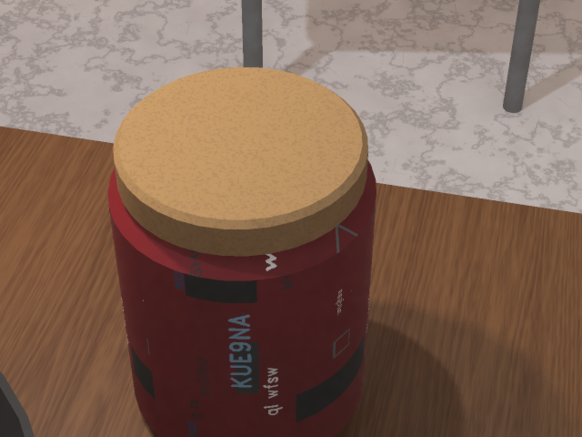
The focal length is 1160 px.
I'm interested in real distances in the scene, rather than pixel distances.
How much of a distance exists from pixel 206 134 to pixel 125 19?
1.55 m

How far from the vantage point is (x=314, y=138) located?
37.0 cm

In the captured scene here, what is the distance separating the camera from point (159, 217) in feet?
1.14

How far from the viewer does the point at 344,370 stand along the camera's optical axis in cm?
40.6

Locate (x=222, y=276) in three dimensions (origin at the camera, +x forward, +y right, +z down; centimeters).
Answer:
(35.2, -2.1, 1.7)

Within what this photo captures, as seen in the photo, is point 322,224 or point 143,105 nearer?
point 322,224

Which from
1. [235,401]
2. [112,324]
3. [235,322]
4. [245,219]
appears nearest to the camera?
[245,219]

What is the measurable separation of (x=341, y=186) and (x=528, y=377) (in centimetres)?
14.8

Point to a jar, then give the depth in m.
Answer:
(244,254), 0.349 m

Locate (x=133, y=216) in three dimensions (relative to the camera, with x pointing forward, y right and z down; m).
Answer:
(0.362, -0.049, -0.001)

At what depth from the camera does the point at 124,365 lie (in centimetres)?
46.0

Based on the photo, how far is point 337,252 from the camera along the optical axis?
361mm

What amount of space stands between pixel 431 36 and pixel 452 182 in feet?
1.16

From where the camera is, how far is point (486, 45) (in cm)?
182.8

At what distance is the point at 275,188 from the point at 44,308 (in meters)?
0.17

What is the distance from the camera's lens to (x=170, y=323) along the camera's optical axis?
37.4 centimetres

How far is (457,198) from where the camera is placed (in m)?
0.53

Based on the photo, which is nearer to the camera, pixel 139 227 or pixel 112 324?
pixel 139 227
